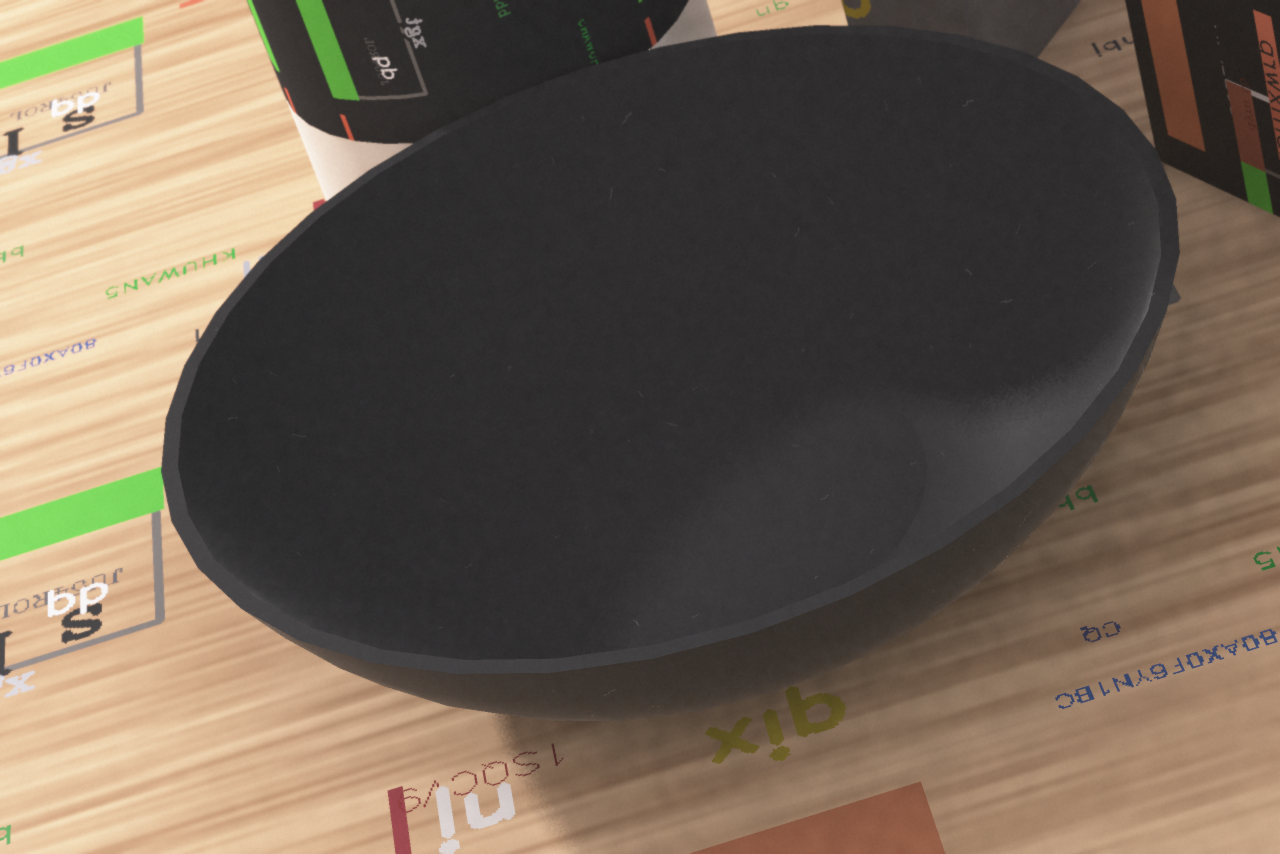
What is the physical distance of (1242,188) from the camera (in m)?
0.582

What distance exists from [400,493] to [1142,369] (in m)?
0.145

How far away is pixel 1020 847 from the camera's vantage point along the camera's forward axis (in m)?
0.470

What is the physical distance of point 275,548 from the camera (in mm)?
532

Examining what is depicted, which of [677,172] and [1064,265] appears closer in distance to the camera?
[1064,265]

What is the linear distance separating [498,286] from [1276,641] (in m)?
0.172

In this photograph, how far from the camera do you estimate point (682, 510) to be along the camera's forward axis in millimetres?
550

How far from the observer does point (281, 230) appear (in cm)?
67.2

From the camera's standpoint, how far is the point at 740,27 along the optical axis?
687 millimetres

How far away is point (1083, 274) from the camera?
1.761 ft

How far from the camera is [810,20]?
2.235 feet

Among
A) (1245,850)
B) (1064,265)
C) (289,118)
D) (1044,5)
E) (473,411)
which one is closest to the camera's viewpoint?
(1245,850)

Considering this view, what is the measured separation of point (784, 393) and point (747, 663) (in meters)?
0.117

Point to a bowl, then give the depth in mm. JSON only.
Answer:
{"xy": [677, 370], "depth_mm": 583}

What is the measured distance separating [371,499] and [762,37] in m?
0.115

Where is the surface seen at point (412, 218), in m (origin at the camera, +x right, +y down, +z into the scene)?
(-0.043, -0.039, 0.587)

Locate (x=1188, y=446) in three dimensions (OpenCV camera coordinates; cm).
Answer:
(9.4, 0.3, 53.3)

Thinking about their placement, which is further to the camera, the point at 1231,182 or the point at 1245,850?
the point at 1231,182
